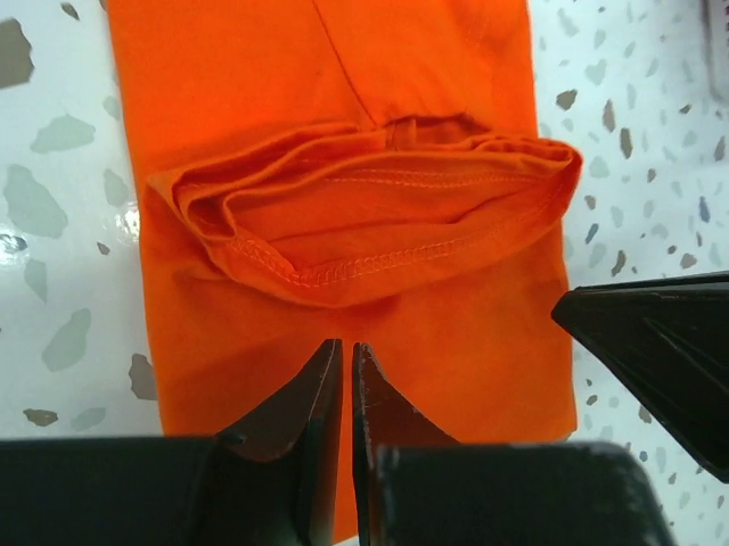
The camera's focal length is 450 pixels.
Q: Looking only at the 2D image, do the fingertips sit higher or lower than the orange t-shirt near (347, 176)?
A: Lower.
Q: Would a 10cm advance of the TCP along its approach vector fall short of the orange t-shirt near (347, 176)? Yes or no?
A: No.
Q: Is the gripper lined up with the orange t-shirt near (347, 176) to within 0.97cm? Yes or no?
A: No.
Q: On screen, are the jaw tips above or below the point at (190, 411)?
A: Above.
